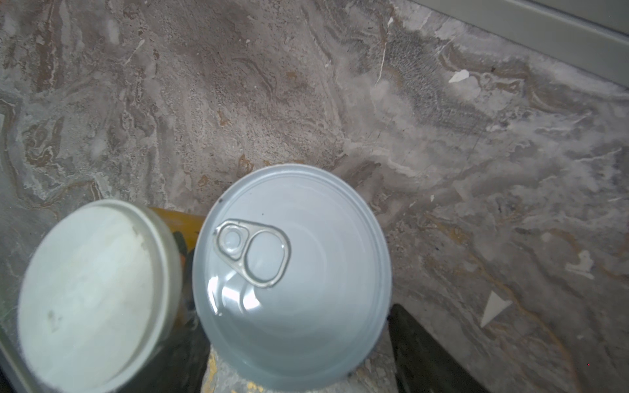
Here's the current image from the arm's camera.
Estimate the distance that separates the point at (220, 200) and the point at (303, 290). In meters, please. Answer in JSON.

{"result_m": 0.047}

What's the z-distance of the tab can @ (292, 272) from the camera? In meters, please. Answer in JSON.

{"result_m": 0.082}

Give the depth of the point at (141, 75) relative to the camera. In meters, please. Answer in JSON.

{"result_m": 0.198}

Can you tell how far the point at (303, 290) is from the camera? In meters, please. Answer in JSON.

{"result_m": 0.080}

Camera-to-point at (94, 107) range? In meters, please. Answer in JSON.

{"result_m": 0.201}

I'd like to know the distance between the tab can @ (292, 272) and the point at (94, 107). In meters, please. Answer in JSON.

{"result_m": 0.242}

So how far away from us is the point at (228, 238) in this picture? In meters, please. Answer in JSON.

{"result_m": 0.088}

For this image, is the point at (362, 322) less than 0.2 m away from the camera? Answer in JSON.

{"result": true}

